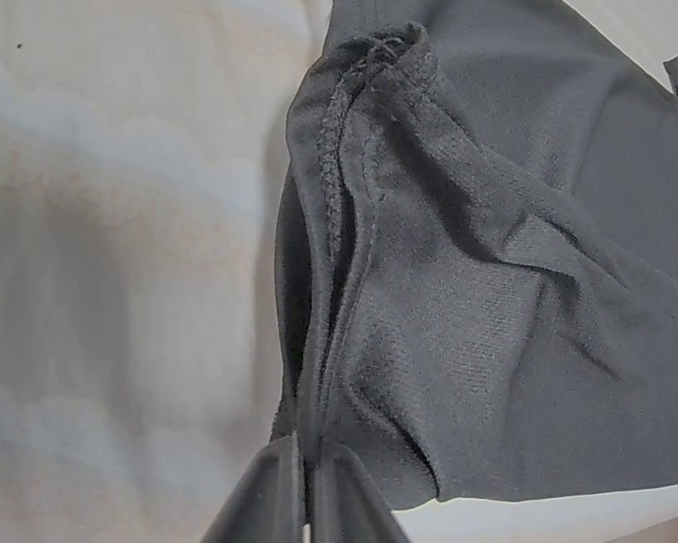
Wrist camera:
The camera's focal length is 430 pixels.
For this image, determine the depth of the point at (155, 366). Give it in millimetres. 103 millimetres
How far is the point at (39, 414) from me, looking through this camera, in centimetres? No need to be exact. 9 centimetres
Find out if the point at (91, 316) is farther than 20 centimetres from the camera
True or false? false
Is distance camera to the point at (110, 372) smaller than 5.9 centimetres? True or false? false
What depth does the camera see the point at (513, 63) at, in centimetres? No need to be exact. 19 centimetres
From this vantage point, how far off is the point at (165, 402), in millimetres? 103 millimetres
